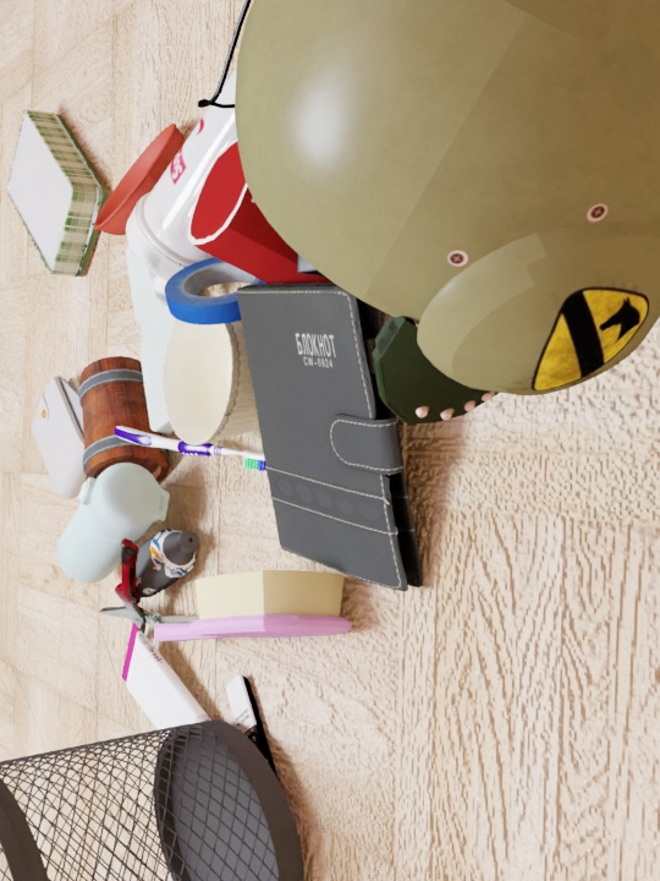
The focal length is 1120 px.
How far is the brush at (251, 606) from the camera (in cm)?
88.1
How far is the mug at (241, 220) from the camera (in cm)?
81.5
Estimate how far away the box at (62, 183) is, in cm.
128.9
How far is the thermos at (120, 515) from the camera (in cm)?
107.1
